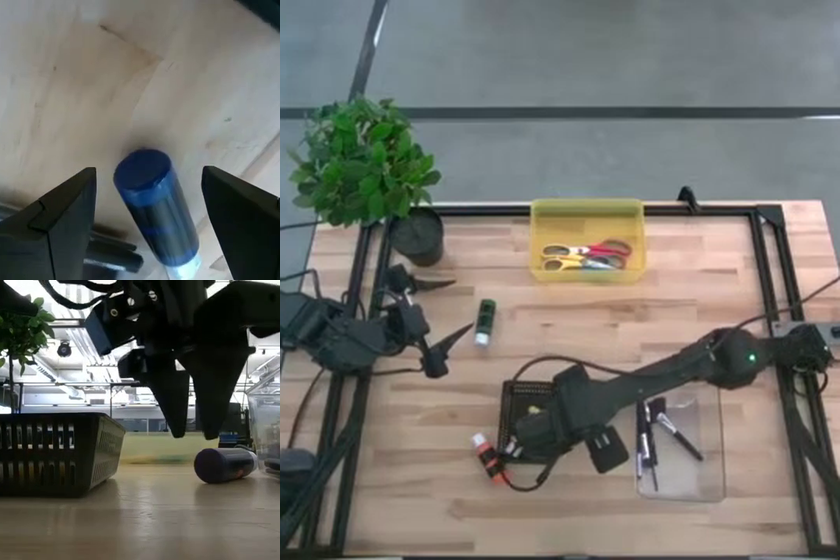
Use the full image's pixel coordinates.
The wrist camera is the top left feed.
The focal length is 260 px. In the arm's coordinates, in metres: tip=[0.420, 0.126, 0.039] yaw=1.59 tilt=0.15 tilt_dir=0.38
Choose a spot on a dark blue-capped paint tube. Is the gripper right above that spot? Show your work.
Dark blue-capped paint tube: pixel (156, 203)
Going straight down, the gripper lands at: (145, 133)
Offset right in the image ≈ 0.004 m
Offset up in the image ≈ -0.023 m
Image right, in the arm's axes = (cos(yaw), sin(yaw)) = (cos(1.59), sin(1.59)) = (-0.019, 1.000)
Image up, in the arm's axes = (-sin(yaw), cos(yaw)) = (-1.000, -0.019)
Move = offset right · image right + offset up · image up = 0.004 · (-0.019, 1.000) + (-0.023) · (-1.000, -0.019) = (0.023, 0.004) m
Goal = tip + move = (0.420, 0.126) + (0.023, 0.004) = (0.443, 0.130) m
Length of the move = √(0.023² + 0.004²) = 0.023 m
Lined up (within 0.02 m)? 0.023 ≥ 0.02, so no
